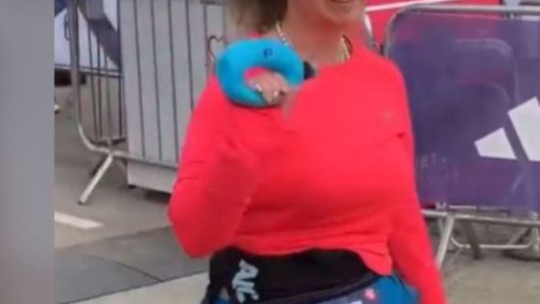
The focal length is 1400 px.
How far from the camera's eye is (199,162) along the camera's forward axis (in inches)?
102

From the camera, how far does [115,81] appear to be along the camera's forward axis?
9.39 m

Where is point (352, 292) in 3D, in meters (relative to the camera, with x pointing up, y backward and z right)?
(-0.27, -2.71, 0.16)

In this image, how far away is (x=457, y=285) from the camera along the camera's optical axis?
632cm

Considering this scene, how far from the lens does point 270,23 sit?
2.82 metres

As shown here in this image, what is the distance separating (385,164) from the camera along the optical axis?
8.85 feet

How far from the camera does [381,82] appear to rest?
9.13 feet

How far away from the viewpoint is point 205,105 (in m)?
2.62

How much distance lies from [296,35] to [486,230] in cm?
456

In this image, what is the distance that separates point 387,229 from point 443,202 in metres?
3.52

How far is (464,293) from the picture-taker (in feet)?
20.3

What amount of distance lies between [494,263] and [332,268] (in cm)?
411

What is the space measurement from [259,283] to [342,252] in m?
0.17

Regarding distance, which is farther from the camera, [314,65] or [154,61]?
[154,61]

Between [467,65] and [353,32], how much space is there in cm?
328

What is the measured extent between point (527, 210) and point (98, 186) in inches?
128

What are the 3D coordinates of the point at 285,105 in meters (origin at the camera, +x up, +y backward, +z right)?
(0.08, -2.46, 0.03)

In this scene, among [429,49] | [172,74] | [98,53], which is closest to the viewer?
[429,49]

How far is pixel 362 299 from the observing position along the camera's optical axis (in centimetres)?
272

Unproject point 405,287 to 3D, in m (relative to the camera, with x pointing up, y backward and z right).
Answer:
(-0.28, -2.84, 0.28)

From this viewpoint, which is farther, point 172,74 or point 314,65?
point 172,74

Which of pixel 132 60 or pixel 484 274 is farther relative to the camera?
pixel 132 60

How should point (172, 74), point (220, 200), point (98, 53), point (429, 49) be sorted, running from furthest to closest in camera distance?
point (98, 53)
point (172, 74)
point (429, 49)
point (220, 200)
